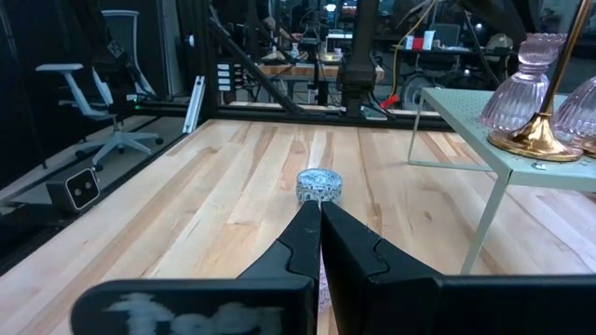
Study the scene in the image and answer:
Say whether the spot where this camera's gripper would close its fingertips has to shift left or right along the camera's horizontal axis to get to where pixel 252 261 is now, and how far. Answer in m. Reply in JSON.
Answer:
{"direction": "left", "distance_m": 0.057}

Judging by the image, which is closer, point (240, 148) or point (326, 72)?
point (240, 148)

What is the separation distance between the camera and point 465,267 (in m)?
0.281

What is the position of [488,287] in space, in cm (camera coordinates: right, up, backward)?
(2.2, -1.4, -3.5)

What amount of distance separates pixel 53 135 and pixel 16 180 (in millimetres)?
403

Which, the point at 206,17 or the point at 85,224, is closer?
the point at 85,224

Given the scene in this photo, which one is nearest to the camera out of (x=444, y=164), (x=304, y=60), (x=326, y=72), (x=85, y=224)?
(x=85, y=224)

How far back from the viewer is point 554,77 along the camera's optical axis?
0.781 feet

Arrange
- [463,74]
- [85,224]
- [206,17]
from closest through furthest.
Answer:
[85,224] < [206,17] < [463,74]

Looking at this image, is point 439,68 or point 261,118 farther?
point 439,68

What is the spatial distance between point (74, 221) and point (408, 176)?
18.87 inches

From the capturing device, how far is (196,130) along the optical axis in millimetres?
679

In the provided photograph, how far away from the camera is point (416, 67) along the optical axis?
358.7cm

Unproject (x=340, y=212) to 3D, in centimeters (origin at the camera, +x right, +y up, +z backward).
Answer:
(1.4, -1.4, -9.4)

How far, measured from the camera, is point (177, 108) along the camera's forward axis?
0.779 m

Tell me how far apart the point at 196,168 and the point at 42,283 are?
0.853 feet

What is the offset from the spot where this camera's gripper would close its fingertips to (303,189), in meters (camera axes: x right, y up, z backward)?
(-0.003, -0.011, -0.285)

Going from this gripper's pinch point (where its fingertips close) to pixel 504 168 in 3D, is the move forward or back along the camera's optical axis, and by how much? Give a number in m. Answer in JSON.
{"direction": "forward", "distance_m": 0.120}

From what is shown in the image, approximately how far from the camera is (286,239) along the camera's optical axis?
0.075 meters

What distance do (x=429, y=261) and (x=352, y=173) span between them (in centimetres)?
21.1

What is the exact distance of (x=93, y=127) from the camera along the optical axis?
260.7cm

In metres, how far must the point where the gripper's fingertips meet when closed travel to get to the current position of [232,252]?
0.246

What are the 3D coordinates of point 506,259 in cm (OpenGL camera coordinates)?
(22.9, -10.2, -32.8)

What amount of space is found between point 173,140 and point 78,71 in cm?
192.5

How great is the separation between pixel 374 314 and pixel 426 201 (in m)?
0.413

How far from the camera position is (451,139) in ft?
2.182

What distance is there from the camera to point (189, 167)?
0.513m
